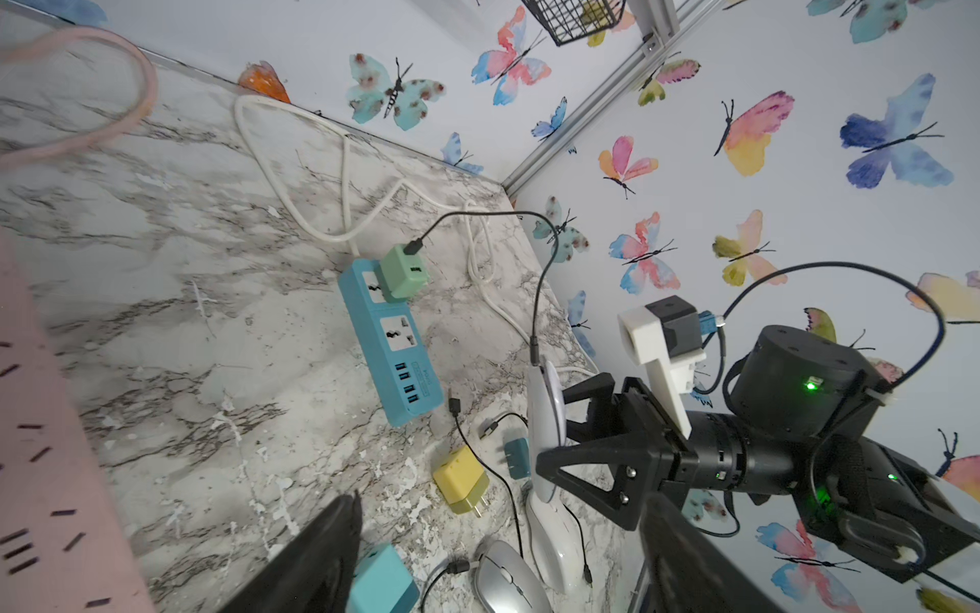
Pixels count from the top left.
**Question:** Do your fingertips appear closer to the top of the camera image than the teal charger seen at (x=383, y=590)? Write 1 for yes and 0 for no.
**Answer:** 1.

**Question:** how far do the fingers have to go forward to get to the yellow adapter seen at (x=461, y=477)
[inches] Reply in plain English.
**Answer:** Along the gripper's pointing direction, the yellow adapter seen at (x=461, y=477) lies ahead of the fingertips by 7 in.

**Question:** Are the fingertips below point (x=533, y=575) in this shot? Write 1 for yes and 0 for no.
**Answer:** 0.

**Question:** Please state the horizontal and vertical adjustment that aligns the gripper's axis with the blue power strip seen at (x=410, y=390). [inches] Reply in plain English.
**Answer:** Aligning the claw with the blue power strip seen at (x=410, y=390) in the gripper frame takes 3 in to the left and 5 in down.

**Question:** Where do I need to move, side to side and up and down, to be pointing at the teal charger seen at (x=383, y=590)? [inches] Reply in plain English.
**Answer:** The lateral and vertical move bringing the gripper in line with the teal charger seen at (x=383, y=590) is 3 in to the left and 7 in down.

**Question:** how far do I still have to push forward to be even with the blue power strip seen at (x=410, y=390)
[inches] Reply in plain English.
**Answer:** The along-axis distance from the fingertips to the blue power strip seen at (x=410, y=390) works out to 8 in.

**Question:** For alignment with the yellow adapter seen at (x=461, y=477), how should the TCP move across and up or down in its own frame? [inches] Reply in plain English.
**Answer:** The alignment correction needed for the yellow adapter seen at (x=461, y=477) in the gripper's frame is 1 in to the left and 8 in down.

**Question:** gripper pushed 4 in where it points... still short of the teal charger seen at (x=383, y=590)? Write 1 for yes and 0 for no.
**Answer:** 0

